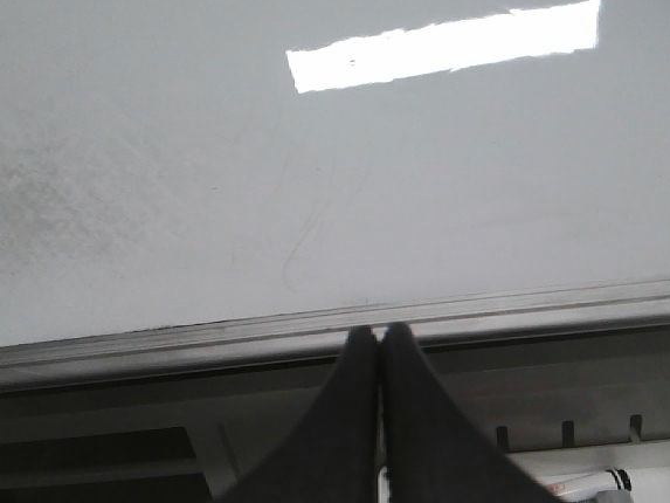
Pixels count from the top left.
Q1. the move, not forward, that aims the claw at the tray near (655,461)?
A1. 171 mm to the right / 197 mm down

Q2. With a tolerance of 30 mm, is the gripper pointed at the faint thin curved trace near (294,250)?
A2. no

Q3. What is the forward (approach-axis) distance from the jaw tips to the faint thin curved trace near (294,250)?
A3. 163 mm

